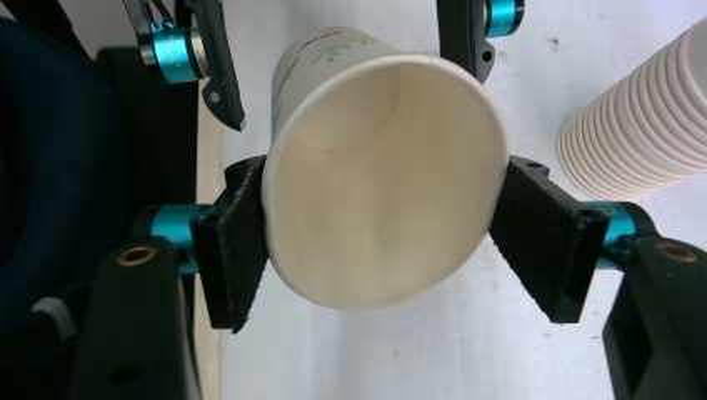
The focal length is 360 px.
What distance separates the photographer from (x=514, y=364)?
0.699 feet

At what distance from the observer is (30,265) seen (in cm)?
22.0

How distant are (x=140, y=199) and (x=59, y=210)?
74 mm

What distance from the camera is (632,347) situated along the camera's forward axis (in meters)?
0.065

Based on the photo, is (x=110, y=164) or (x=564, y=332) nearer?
(x=564, y=332)

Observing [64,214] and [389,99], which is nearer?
[389,99]

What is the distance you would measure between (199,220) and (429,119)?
75mm

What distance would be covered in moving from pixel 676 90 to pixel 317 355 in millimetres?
229

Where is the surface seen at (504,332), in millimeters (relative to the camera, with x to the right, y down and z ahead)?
(91, 80, 218)

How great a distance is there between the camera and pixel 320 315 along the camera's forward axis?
20.9cm

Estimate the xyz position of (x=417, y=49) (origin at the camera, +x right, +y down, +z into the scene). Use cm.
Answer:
(4.9, -11.3, 27.3)

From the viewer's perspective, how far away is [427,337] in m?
0.212

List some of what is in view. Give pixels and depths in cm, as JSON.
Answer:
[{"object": "cup", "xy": [384, 207], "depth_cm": 12.7}]

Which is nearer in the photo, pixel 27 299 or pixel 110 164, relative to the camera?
pixel 27 299

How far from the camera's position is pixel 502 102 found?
0.268m

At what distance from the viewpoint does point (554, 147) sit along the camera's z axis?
0.261m

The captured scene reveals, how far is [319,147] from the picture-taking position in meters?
0.156

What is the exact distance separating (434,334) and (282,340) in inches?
3.46
